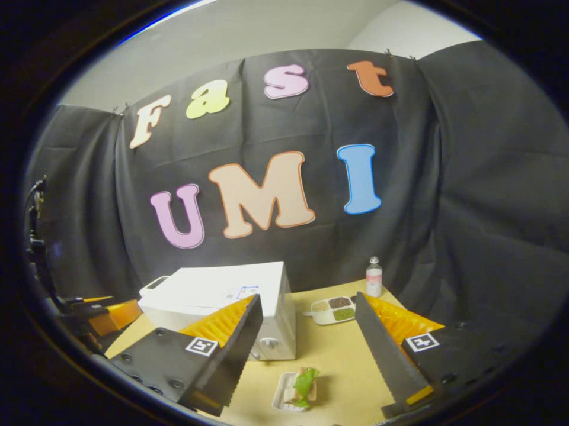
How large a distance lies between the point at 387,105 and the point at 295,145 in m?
0.484

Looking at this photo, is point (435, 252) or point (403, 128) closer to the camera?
point (403, 128)

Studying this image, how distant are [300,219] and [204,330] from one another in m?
0.640

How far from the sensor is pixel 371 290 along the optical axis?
595 mm

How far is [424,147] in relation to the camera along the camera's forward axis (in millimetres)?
615

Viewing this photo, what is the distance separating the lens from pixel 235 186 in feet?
2.268

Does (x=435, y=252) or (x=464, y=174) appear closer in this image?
(x=464, y=174)

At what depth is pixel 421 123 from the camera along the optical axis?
1.929 ft

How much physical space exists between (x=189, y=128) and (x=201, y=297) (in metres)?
0.734

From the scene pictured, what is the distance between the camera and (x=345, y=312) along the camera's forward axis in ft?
1.812

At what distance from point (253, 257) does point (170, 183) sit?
51.5cm

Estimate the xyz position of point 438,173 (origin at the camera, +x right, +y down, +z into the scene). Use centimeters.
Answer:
(68.2, -21.6, 62.5)

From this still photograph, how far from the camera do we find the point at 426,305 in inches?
28.01

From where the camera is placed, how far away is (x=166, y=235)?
2.487ft

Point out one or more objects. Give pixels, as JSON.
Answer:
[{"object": "food", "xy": [297, 390]}]

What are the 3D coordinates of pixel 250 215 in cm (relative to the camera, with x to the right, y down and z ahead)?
(-13.0, 0.9, 71.3)

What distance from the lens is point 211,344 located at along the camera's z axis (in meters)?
0.066
